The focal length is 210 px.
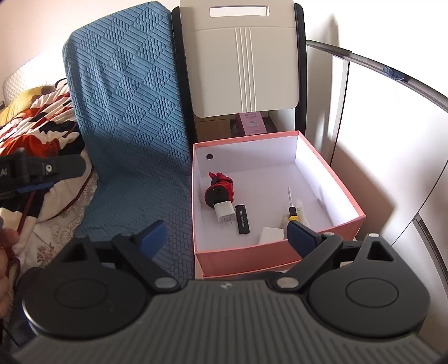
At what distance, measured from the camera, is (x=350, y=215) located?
346 millimetres

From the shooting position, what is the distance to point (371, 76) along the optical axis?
0.368m

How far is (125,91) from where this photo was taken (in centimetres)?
47.1

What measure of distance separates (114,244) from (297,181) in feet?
1.775

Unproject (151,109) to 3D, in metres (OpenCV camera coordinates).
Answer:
(-0.198, -0.168, 0.502)

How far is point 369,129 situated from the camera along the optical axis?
424 mm

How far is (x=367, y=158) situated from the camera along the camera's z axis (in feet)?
1.472

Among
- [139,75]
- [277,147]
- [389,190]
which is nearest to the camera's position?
[389,190]

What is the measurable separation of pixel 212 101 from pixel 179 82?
0.097m

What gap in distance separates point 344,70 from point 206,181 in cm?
50.8

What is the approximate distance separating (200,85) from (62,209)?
1.651 ft

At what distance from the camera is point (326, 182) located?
0.437 meters

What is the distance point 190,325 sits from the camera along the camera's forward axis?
4.0cm

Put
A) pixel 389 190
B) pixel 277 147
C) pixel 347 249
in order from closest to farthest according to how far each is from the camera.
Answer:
1. pixel 347 249
2. pixel 389 190
3. pixel 277 147

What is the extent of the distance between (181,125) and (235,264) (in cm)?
36.5

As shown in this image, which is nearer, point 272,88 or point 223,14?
point 223,14

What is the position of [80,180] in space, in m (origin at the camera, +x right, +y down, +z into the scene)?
(-0.461, 0.019, 0.541)

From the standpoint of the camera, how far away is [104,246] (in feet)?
0.248

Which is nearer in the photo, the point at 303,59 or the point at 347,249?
the point at 347,249

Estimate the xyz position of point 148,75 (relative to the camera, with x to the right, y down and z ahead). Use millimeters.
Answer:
(-196, -245, 452)

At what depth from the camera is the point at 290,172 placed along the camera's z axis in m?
0.588

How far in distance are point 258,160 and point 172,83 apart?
31.0cm
